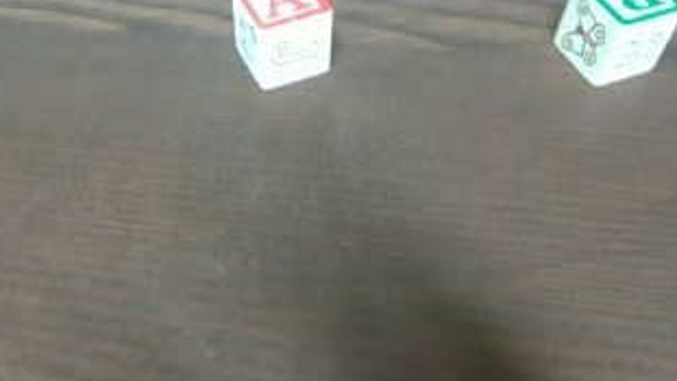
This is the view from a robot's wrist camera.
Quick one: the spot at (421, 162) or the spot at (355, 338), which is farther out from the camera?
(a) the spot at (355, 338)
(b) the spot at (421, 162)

(b) the spot at (421, 162)

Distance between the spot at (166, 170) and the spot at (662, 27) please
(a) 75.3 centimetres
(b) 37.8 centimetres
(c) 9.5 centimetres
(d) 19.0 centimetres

(d) 19.0 centimetres

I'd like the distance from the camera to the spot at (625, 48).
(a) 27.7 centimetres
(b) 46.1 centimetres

(a) 27.7 centimetres

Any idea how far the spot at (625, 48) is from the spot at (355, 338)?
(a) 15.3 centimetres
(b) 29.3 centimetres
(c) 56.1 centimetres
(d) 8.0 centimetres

(a) 15.3 centimetres

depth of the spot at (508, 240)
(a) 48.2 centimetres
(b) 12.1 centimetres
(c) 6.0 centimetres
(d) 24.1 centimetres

(d) 24.1 centimetres

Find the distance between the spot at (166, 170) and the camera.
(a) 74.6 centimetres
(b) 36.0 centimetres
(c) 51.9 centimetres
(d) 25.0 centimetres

(d) 25.0 centimetres

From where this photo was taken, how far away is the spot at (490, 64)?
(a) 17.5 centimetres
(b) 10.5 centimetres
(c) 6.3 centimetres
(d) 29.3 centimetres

(d) 29.3 centimetres

